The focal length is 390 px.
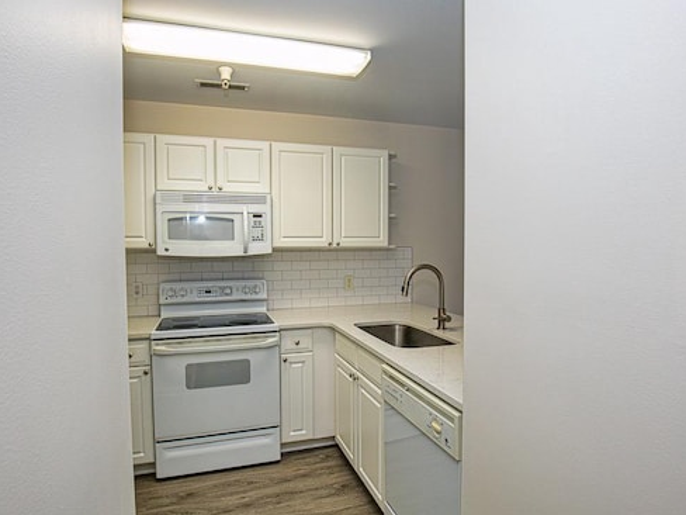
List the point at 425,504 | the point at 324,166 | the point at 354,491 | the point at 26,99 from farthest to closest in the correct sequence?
the point at 324,166, the point at 354,491, the point at 425,504, the point at 26,99

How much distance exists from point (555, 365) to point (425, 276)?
8.64 ft

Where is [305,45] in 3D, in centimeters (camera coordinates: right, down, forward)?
(-19, -105, 193)

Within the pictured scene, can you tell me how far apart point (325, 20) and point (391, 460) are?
205 centimetres

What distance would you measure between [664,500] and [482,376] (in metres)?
0.47

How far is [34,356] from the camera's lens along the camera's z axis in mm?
511

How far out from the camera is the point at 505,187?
1.01 meters

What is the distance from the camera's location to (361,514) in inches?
82.5

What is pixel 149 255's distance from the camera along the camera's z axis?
2772 millimetres

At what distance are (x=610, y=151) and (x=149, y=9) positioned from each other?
6.10 ft

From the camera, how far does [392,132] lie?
336 cm

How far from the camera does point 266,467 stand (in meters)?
2.52

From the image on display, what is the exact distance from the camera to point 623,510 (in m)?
0.73

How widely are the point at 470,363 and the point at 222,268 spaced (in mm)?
2203

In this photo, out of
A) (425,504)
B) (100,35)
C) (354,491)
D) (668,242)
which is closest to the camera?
(668,242)

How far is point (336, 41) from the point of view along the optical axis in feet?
6.57

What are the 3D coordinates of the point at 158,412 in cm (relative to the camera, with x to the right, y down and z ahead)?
(-111, 93, 232)

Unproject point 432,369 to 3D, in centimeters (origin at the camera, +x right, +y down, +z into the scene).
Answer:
(36, 45, 160)

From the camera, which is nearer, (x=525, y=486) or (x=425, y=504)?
(x=525, y=486)

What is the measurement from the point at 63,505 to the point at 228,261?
94.6 inches

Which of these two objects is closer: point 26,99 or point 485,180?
point 26,99

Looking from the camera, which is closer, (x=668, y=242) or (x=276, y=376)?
(x=668, y=242)

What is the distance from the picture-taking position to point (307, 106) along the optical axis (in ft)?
9.48
